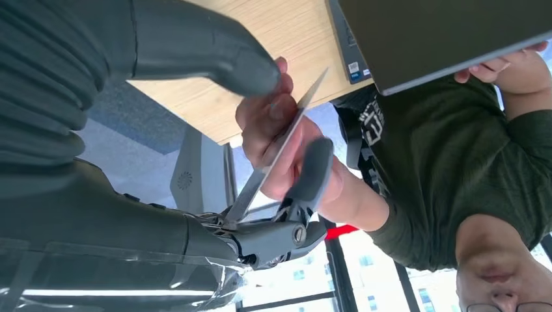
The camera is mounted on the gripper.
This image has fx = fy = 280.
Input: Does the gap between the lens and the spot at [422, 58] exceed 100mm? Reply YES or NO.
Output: YES
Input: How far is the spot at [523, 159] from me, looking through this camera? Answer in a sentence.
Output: From the viewpoint of this photo, the spot at [523, 159] is 543mm away.
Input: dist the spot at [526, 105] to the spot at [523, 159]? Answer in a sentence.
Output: The estimated distance from the spot at [523, 159] to the spot at [526, 105] is 104mm.
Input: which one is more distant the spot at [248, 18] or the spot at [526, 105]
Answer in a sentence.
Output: Between the spot at [248, 18] and the spot at [526, 105], the more distant from the lens is the spot at [526, 105].
